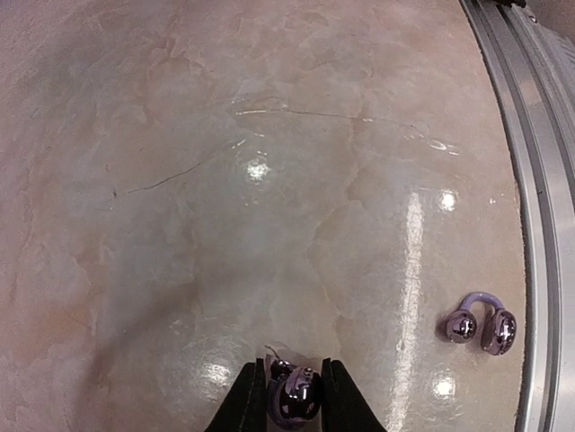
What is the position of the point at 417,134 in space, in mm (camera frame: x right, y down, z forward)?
(65, -41, 148)

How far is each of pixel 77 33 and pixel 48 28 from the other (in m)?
0.076

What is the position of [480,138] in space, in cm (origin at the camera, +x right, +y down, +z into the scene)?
(10.4, -4.2, 14.7)

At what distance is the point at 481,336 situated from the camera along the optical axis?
0.108 meters

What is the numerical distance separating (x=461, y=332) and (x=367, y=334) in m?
0.036

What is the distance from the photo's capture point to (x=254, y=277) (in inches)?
4.84

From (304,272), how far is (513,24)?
0.927 feet

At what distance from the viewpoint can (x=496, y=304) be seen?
10.8 cm

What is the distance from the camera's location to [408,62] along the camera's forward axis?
17.0 centimetres

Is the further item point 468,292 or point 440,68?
point 440,68

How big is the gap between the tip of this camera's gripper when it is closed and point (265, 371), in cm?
1.3

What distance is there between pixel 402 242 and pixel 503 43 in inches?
7.82

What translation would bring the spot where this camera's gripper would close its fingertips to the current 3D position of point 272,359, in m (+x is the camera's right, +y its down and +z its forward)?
(-0.007, -0.002, 0.006)

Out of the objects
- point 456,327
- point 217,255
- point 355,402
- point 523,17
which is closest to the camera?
point 355,402

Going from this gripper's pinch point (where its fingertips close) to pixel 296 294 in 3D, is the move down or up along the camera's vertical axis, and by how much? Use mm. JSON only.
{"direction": "up", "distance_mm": 21}

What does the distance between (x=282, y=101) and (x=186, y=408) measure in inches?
5.86

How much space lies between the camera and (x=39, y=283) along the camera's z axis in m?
0.123

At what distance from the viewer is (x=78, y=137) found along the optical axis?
0.157 metres

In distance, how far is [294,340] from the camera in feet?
0.370

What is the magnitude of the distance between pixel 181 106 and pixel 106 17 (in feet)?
0.554

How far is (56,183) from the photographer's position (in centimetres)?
14.5

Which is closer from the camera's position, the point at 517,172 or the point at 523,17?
the point at 517,172

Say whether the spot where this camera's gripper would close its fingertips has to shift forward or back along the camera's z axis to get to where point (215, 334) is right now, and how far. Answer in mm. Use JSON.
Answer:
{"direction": "forward", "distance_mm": 20}

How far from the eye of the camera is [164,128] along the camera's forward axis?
15.5 centimetres

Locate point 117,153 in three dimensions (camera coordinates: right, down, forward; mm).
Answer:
(-91, -33, 150)

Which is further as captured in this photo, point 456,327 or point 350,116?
point 350,116

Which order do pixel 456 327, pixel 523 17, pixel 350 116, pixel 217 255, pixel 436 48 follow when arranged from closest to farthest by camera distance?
pixel 456 327
pixel 217 255
pixel 350 116
pixel 436 48
pixel 523 17
